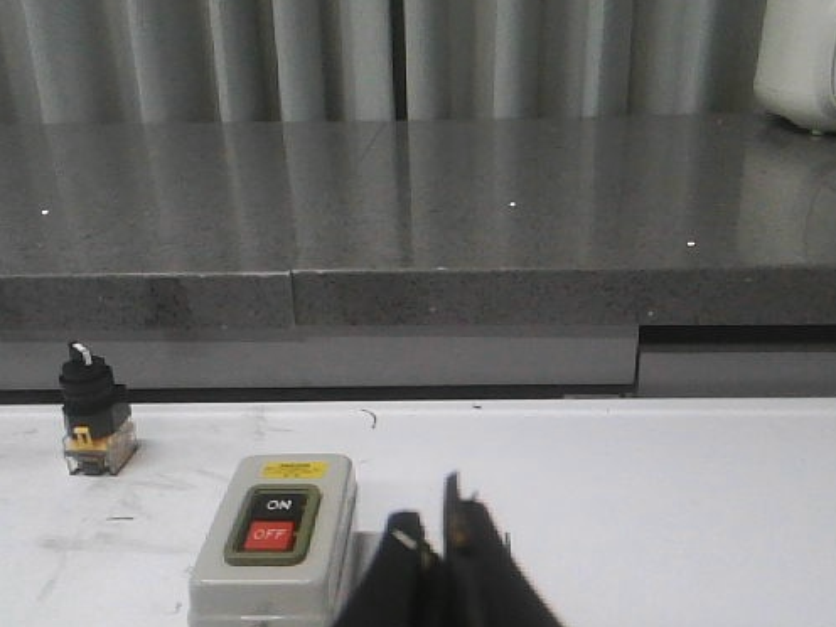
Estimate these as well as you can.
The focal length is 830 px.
I want to know the distance between the gripper fingertips and the grey switch box located at 273,557. A rough figure will do.
=> 22 cm
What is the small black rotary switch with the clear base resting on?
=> It is resting on the white surface in front of the grey counter.
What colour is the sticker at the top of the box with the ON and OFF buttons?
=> Yellow.
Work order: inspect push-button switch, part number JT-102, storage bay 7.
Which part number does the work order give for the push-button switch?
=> The work order gives part number JT-102.
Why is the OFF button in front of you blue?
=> The OFF button isn't blue; it is red.
